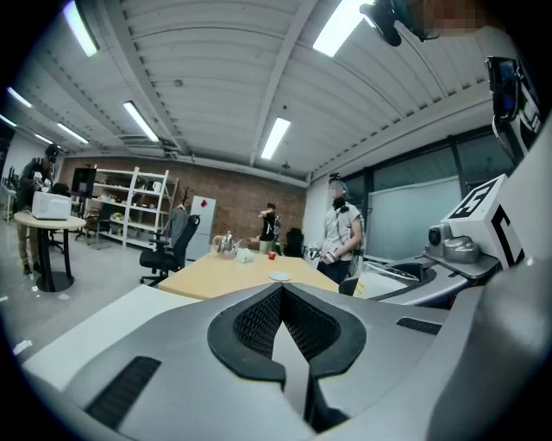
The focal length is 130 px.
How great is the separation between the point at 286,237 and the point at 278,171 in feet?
6.604

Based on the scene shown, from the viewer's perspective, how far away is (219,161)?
297.0 centimetres

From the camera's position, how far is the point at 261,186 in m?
3.733

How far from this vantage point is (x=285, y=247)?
384.7cm

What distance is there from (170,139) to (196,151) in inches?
31.47

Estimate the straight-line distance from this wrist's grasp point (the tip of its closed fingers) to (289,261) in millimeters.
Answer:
1289

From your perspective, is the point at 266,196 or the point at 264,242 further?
the point at 266,196

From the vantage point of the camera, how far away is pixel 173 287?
0.428m

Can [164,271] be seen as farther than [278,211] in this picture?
No

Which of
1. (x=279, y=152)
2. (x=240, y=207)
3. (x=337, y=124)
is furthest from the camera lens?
(x=240, y=207)

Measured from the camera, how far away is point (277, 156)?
3112mm

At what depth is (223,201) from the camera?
3.383 metres

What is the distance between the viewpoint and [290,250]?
141.80 inches

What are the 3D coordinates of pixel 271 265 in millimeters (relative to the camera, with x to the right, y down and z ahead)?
(-80, 400, 1076)

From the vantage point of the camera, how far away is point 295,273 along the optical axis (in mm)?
958

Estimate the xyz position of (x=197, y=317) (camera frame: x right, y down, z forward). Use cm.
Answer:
(-5.2, 6.2, 6.2)

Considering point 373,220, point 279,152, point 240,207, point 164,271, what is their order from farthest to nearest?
1. point 240,207
2. point 279,152
3. point 373,220
4. point 164,271

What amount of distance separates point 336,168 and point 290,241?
2.256 meters

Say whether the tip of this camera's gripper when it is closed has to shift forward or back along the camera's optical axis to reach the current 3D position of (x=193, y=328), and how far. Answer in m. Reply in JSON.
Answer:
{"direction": "back", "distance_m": 0.053}

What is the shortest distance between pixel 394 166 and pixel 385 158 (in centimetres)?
21.5

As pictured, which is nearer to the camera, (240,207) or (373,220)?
(373,220)

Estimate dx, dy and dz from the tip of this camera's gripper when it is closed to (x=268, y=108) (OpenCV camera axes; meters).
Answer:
(-0.171, -1.574, 1.347)

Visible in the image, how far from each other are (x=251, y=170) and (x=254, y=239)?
6.013 feet

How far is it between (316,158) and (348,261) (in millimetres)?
2608

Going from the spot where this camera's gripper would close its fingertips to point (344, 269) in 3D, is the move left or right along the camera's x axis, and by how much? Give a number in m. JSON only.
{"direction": "right", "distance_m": 0.607}

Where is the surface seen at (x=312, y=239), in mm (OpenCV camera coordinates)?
(854, 531, 3393)

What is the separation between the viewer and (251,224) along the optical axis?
11.838 feet
